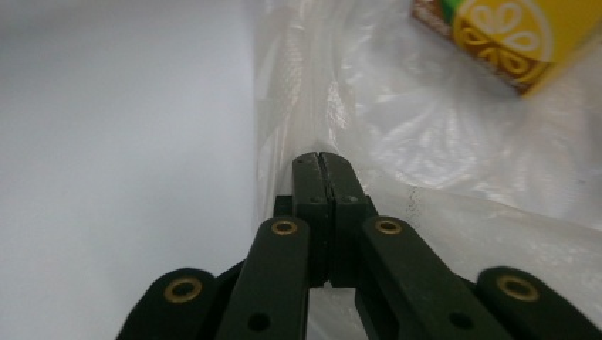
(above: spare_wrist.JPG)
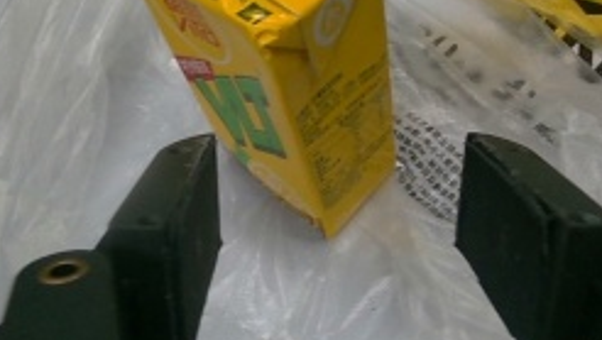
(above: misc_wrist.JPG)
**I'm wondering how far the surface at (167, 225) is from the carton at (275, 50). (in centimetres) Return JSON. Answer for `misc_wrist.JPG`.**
{"answer_cm": 6.3}

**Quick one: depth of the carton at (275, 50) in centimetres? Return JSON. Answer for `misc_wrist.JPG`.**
{"answer_cm": 12.2}

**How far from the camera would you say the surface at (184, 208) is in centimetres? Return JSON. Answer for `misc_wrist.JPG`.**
{"answer_cm": 7.5}

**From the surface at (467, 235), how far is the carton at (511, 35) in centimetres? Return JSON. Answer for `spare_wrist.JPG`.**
{"answer_cm": 7.2}

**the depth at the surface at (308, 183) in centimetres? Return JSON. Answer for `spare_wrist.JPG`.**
{"answer_cm": 8.8}

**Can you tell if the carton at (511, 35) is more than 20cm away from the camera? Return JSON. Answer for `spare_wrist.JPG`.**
{"answer": false}

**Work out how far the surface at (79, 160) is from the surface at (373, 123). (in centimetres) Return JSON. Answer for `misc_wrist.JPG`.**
{"answer_cm": 15.4}

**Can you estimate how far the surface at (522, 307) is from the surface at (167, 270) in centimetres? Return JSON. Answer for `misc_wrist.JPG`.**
{"answer_cm": 5.3}

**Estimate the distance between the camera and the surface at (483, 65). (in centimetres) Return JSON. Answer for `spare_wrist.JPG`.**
{"answer_cm": 11.8}

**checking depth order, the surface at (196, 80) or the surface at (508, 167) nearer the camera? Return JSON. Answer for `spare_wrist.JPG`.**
{"answer": "surface at (508, 167)"}

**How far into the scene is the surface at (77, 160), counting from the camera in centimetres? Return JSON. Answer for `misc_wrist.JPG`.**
{"answer_cm": 25.6}

